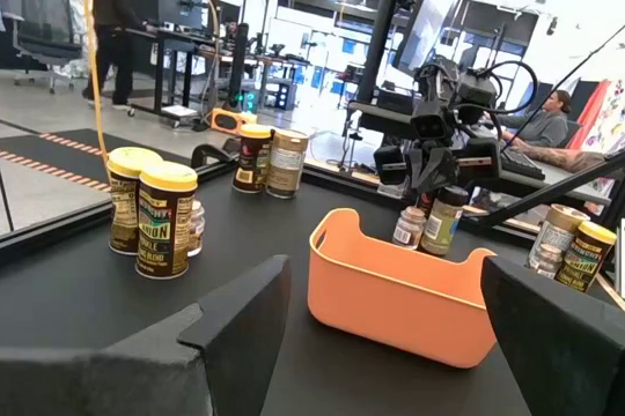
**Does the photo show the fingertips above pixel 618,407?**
Yes.

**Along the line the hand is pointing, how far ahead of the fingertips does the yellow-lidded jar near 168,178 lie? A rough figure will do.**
Roughly 9 in ahead of the tips.

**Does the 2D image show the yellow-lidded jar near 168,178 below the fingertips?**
No.

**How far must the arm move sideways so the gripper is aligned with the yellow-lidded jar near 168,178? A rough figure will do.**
About 7 in to the left, I think.

